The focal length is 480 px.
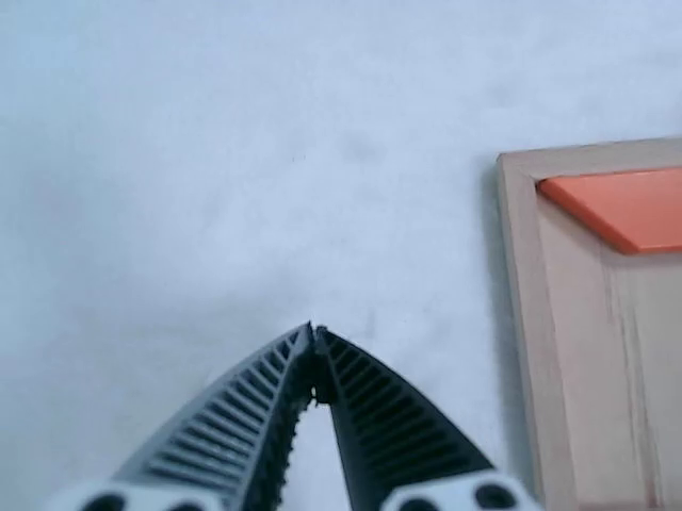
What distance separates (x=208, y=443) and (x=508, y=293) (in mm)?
102

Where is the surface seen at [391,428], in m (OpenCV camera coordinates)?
(0.010, 0.033, 0.092)

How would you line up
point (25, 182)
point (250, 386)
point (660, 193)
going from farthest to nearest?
1. point (25, 182)
2. point (660, 193)
3. point (250, 386)

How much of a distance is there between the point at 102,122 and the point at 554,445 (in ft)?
0.589

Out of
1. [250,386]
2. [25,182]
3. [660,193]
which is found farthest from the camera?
[25,182]

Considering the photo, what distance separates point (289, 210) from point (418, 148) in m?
0.047

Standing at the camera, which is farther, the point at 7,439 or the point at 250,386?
the point at 7,439

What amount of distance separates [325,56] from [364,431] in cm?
12.7

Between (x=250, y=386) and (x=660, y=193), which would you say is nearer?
(x=250, y=386)

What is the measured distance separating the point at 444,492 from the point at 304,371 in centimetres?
4.8

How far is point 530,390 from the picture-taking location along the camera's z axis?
142 millimetres

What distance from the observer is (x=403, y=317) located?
0.152 metres

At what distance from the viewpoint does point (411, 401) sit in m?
0.098

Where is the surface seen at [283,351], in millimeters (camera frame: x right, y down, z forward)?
(-14, 23, 116)

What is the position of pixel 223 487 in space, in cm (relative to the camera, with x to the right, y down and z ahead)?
(-1.9, 3.8, 7.9)

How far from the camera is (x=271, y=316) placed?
155mm

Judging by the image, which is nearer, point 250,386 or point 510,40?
point 250,386

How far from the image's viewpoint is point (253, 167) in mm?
163

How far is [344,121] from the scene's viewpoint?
0.163 meters

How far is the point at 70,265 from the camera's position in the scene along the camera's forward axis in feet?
0.535

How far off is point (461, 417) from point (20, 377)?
0.143 m

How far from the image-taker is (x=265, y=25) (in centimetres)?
17.0

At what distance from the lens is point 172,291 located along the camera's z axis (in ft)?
0.522
